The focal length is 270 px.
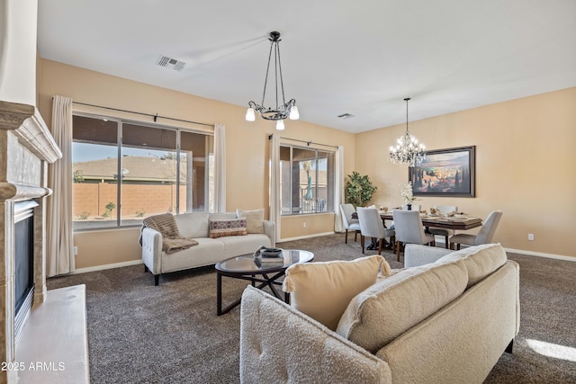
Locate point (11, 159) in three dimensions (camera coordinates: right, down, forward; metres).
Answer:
(-1.32, -0.15, 1.29)

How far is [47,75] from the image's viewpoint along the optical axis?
350 centimetres

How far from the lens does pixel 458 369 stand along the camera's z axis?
3.64 ft

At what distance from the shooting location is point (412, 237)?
13.4 ft

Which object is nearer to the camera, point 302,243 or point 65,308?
point 65,308

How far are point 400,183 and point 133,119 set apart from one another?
568 centimetres

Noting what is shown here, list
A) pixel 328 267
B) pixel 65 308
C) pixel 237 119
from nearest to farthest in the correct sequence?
pixel 328 267, pixel 65 308, pixel 237 119

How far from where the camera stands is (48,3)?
2461 mm

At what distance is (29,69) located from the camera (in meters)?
1.64

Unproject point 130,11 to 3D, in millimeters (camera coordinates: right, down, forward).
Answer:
(-1505, -1734, 2588)

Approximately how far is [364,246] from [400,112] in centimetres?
294

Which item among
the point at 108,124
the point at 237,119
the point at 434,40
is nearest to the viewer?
the point at 434,40

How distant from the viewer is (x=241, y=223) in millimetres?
4262

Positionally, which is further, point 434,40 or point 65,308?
point 434,40

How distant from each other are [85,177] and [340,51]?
153 inches

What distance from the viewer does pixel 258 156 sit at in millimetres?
5605

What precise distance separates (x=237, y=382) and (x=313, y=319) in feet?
3.17

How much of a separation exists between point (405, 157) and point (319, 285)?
4.54 m

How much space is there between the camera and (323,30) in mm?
2859

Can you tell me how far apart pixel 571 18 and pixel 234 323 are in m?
4.34

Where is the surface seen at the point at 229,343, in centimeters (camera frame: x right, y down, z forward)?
(-44, 114, 203)

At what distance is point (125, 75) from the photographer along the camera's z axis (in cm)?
397

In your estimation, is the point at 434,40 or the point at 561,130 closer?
the point at 434,40
